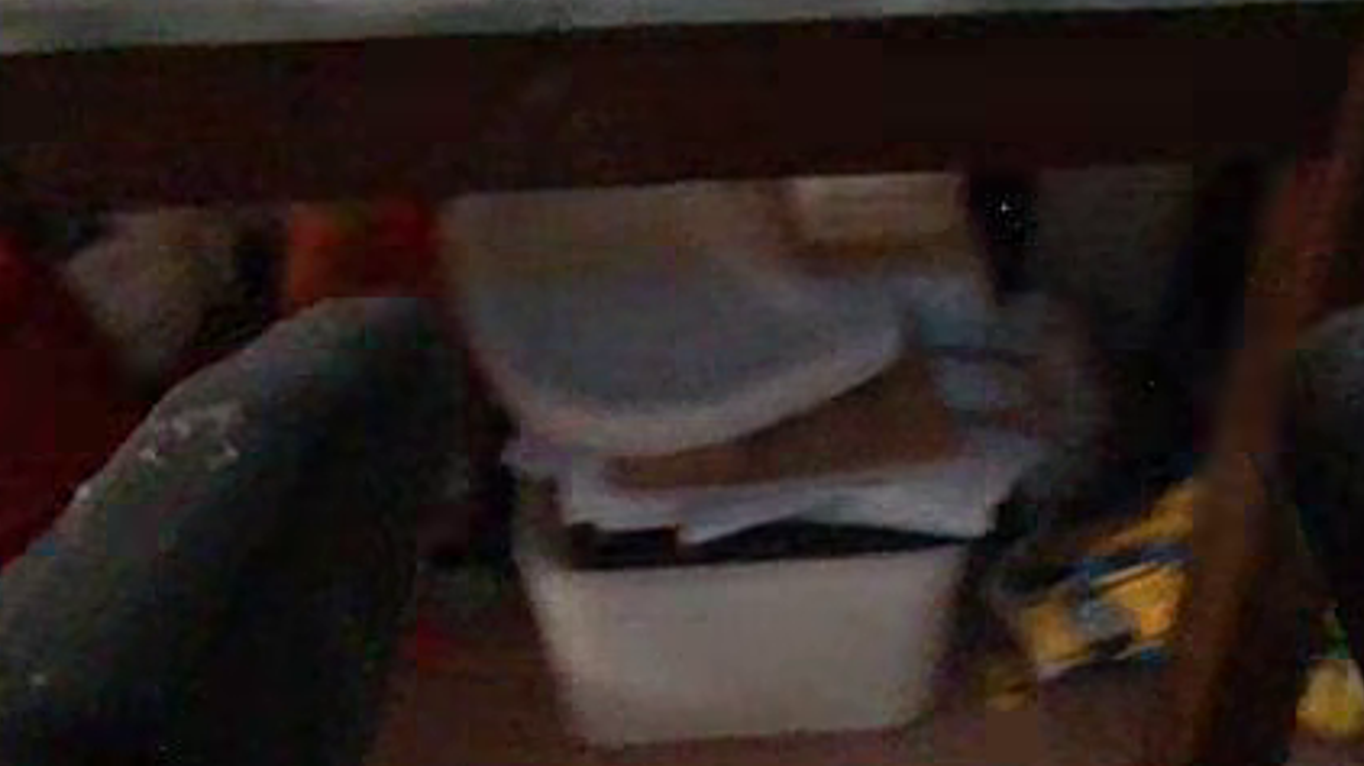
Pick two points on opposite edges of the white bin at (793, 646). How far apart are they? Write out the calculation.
Real size ≈ 29.6 cm
Edges: (534, 612), (938, 665)
Size in pixels = √((938 − 534)² + (665 − 612)²) = 407 px
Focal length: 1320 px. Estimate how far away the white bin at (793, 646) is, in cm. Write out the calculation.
Distance = focal length × real size ÷ size in pixels = 1320 × 29.6 ÷ 407 = 96.0 cm
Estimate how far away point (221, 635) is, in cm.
6.4
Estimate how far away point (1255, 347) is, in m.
0.60
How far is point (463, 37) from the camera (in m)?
0.43
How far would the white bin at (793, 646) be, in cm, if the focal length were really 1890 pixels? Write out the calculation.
Distance = focal length × real size ÷ size in pixels = 1890 × 29.6 ÷ 407 = 137.5 cm
